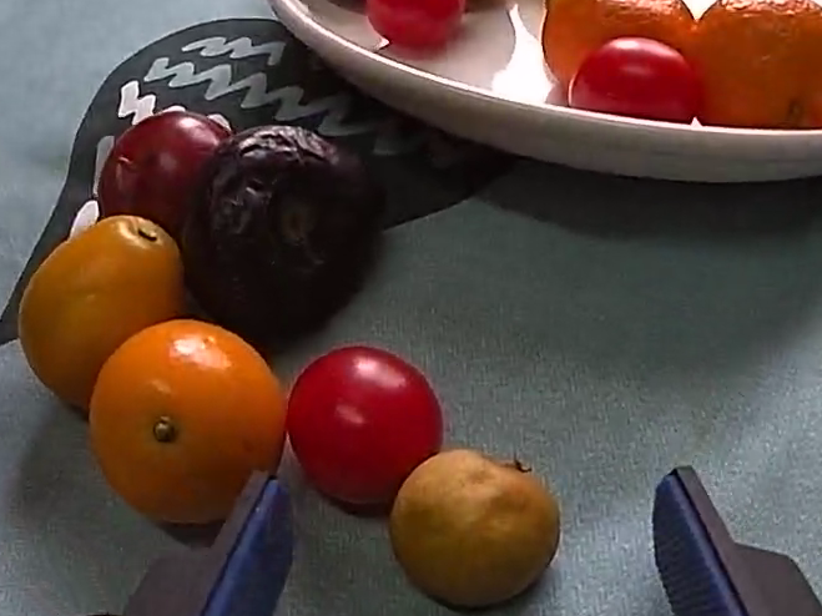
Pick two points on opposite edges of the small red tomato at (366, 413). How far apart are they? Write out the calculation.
Physical size ≈ 2.7 cm
Edges: (307, 476), (411, 367)
Size in the image = √((411 − 307)² + (476 − 367)²) = 151 px
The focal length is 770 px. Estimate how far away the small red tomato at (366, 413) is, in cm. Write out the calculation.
Depth = focal length × physical size ÷ size in the image = 770 × 2.7 ÷ 151 = 13.8 cm
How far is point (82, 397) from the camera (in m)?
0.139
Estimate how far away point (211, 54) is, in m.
0.245
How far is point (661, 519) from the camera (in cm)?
11.4
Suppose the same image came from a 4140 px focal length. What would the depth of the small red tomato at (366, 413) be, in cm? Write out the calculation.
Depth = focal length × physical size ÷ size in the image = 4140 × 2.7 ÷ 151 = 74.0 cm
